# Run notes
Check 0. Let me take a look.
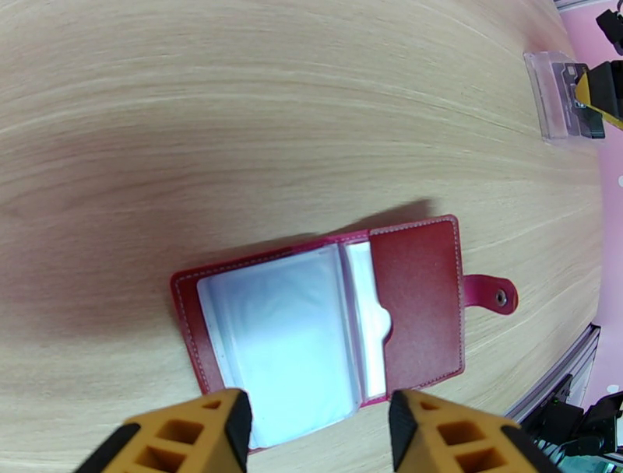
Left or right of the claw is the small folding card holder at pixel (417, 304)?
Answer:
Right, as far as I can tell.
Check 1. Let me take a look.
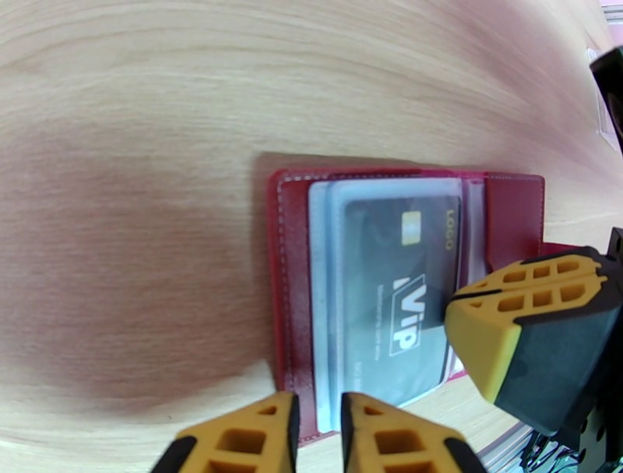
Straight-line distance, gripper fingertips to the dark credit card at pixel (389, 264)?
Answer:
That's about 50 millimeters.
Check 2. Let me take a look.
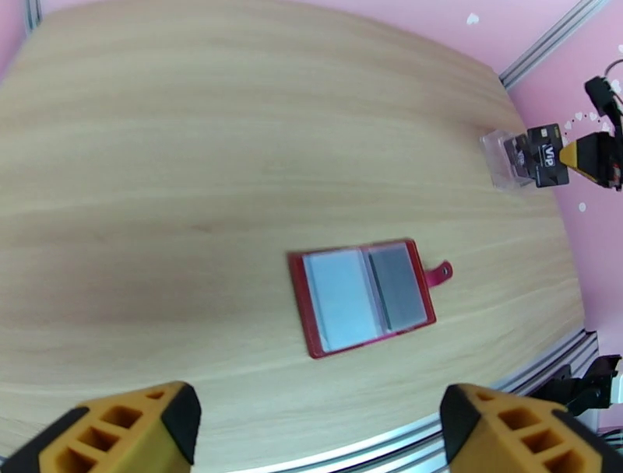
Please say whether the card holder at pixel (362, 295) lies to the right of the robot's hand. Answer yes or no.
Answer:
yes
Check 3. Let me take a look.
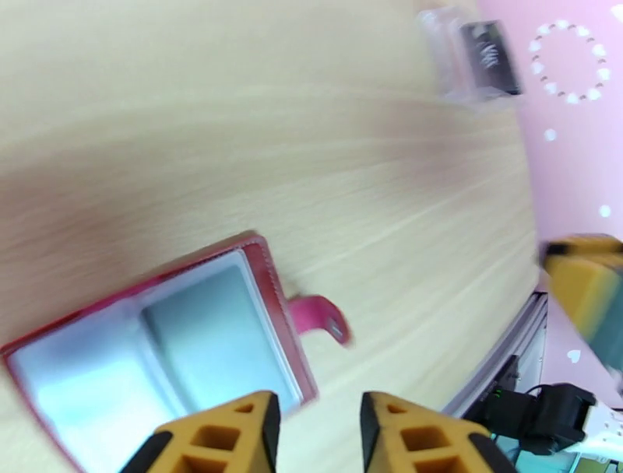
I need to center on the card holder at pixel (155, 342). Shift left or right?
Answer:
Left!
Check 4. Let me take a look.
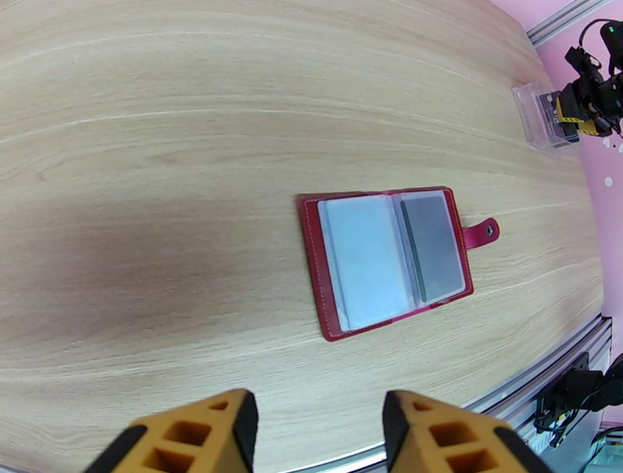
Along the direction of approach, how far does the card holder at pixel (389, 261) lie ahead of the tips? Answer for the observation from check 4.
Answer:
157 millimeters more.
